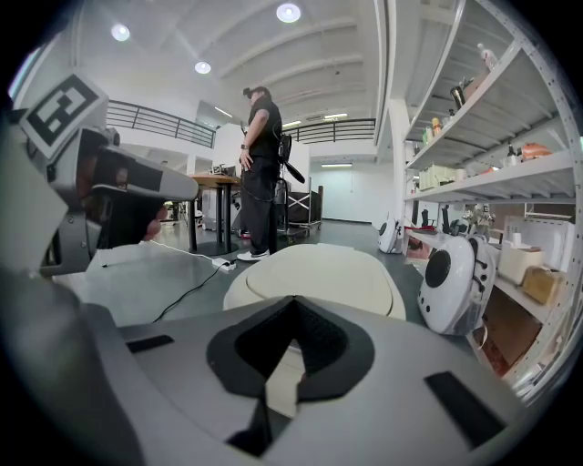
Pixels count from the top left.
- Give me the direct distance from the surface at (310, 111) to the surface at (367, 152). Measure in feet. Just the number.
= 12.3
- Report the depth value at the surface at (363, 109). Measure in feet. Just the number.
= 13.1
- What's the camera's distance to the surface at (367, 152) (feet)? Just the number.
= 10.5
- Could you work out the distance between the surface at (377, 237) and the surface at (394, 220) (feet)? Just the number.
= 3.6
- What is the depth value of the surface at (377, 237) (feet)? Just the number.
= 7.6
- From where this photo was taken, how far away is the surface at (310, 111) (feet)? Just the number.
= 16.1
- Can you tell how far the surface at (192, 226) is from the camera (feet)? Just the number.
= 4.1
